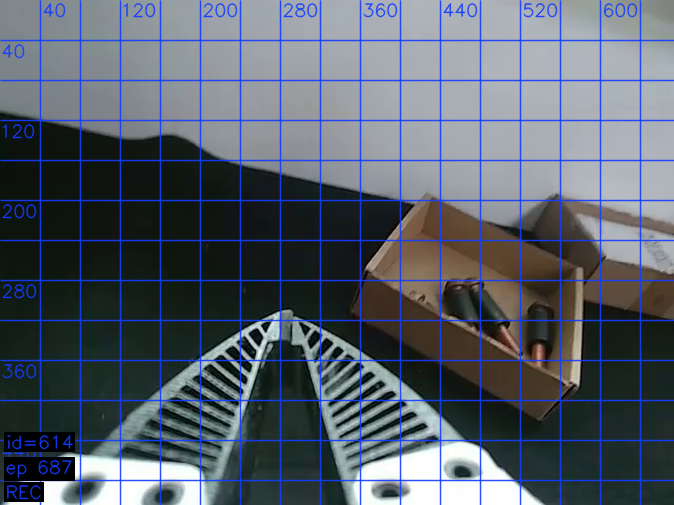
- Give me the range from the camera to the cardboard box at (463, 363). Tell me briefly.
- Maybe 0.336 m.
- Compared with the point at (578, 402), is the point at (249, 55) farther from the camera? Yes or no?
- Yes.
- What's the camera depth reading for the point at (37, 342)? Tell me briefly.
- Estimated at 0.260 m.
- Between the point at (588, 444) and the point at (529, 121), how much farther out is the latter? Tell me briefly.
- 0.133 m.
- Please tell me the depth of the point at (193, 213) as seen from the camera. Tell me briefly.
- About 0.389 m from the camera.
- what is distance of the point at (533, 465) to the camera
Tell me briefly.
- Around 0.297 m.
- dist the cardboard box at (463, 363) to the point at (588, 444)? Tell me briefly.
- Just about 0.095 m.
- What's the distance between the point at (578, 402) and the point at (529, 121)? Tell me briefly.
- 0.255 m
